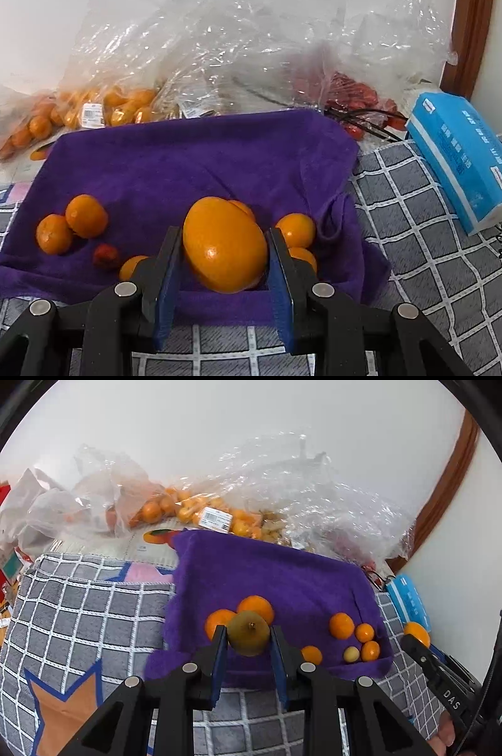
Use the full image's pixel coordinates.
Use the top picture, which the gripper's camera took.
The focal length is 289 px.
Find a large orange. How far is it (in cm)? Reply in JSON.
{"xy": [225, 250], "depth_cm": 9.8}
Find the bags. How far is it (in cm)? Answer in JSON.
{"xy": [229, 41], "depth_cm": 29.9}
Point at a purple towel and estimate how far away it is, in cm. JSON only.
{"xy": [201, 162], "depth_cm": 32.1}
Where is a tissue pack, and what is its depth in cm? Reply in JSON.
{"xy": [466, 162], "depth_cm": 19.9}
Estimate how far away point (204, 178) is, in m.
0.300
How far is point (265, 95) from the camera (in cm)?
33.8
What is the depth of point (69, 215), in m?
0.244
